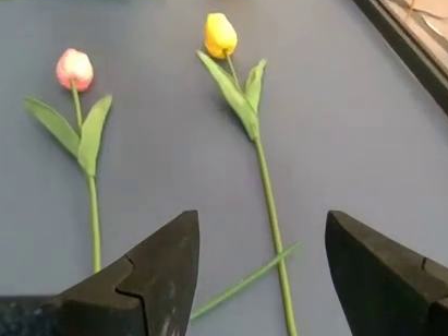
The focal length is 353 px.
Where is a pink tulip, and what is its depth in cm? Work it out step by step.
Position in the image: (74, 70)
Edges: (56, 63), (92, 78)
Size in the image = √((92 - 56)² + (78 - 63)²) = 39 px
Real size ≈ 3.6 cm
Depth = focal length × real size / size in the image = 353 × 3.6 / 39 = 32.6 cm
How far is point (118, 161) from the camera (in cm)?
29.9
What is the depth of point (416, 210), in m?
0.283
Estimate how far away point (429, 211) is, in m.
0.283
